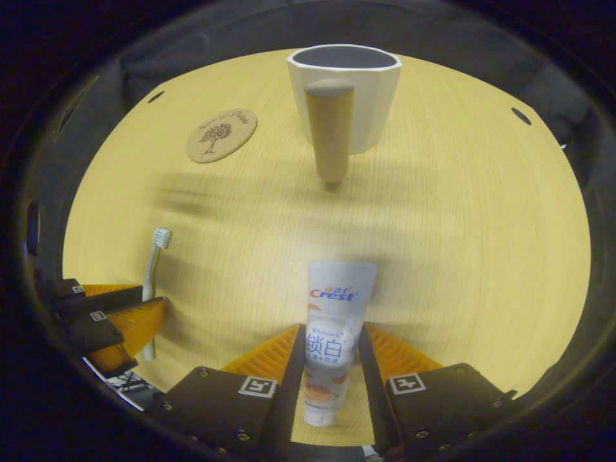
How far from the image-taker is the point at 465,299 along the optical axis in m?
0.11

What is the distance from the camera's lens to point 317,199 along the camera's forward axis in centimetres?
14.5

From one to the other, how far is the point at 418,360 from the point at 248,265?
0.12 m

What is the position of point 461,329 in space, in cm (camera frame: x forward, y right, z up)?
(10.6, 11.4, -8.5)

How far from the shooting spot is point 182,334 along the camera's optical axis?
131 millimetres

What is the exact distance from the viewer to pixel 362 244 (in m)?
0.13

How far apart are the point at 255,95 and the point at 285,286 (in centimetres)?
24.6

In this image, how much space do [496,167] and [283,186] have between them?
0.22 metres

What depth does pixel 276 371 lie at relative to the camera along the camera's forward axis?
75 millimetres

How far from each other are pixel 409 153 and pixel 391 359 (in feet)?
0.56

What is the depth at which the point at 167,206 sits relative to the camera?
6.46 inches

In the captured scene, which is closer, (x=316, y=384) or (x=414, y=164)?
(x=316, y=384)

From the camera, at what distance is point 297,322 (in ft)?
0.41

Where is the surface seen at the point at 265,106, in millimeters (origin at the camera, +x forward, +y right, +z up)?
(184, -51, 154)

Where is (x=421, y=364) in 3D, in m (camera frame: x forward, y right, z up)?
(0.067, 0.052, -0.074)

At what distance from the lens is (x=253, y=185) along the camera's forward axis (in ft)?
0.51

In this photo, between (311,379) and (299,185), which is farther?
(299,185)

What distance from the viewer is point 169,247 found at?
0.15 meters

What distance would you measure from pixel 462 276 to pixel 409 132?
0.15 m

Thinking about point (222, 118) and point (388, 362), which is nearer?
point (388, 362)

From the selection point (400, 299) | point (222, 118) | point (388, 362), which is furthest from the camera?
point (222, 118)

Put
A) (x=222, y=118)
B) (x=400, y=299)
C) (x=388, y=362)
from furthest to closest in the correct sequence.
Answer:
(x=222, y=118)
(x=400, y=299)
(x=388, y=362)

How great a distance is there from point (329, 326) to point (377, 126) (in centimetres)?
15.3
